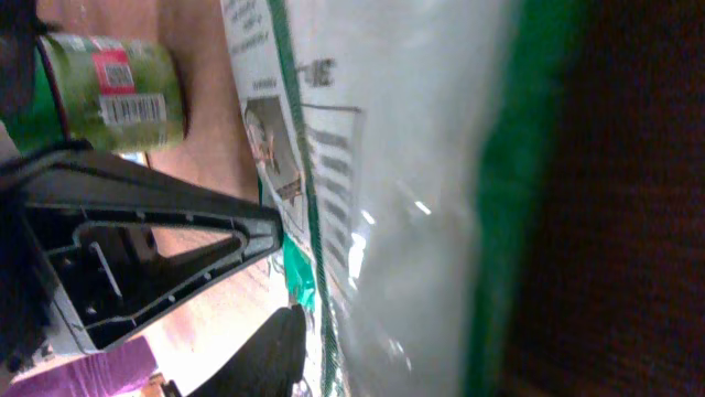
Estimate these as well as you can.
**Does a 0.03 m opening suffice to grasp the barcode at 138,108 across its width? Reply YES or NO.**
YES

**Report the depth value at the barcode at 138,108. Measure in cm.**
19.6

